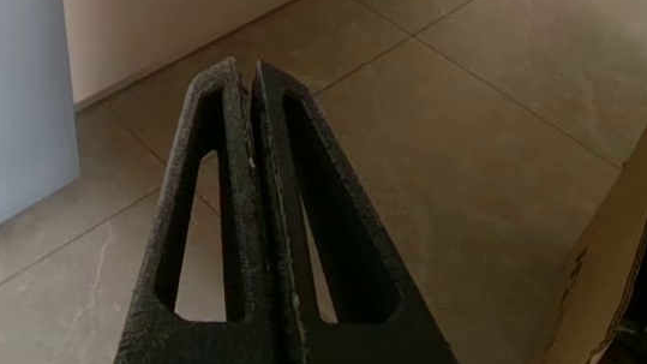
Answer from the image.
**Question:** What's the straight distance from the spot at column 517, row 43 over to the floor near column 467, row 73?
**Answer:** 0.15 m

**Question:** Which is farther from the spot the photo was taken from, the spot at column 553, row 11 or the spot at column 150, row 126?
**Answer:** The spot at column 553, row 11

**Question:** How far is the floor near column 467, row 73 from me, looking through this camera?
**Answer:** 1.53 m

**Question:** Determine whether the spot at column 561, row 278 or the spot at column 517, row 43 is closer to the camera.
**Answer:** The spot at column 561, row 278

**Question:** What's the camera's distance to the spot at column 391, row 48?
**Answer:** 1.54 m

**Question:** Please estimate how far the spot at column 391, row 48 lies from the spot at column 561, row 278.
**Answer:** 0.53 m

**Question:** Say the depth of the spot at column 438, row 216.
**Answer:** 1.30 m

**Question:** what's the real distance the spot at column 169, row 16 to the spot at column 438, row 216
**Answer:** 0.54 m

